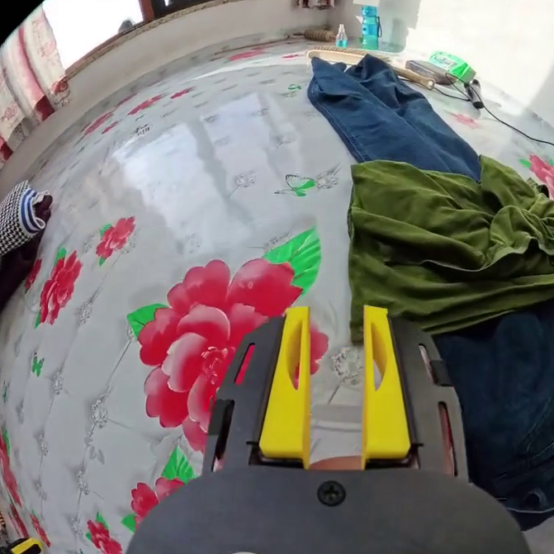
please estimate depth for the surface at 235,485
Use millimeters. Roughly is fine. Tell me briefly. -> The depth of the surface at 235,485 is 42 mm.
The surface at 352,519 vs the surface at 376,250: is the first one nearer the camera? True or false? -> True.
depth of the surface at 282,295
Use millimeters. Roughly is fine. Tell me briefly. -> Relative to the camera, the surface at 282,295 sits at a depth of 242 mm.
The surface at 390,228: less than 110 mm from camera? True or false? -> False.
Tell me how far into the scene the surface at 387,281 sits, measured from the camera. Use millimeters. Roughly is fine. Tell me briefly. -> The distance from the camera to the surface at 387,281 is 210 mm.
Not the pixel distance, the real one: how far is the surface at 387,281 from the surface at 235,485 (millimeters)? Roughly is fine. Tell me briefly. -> The real-world distance between the surface at 387,281 and the surface at 235,485 is approximately 213 mm.
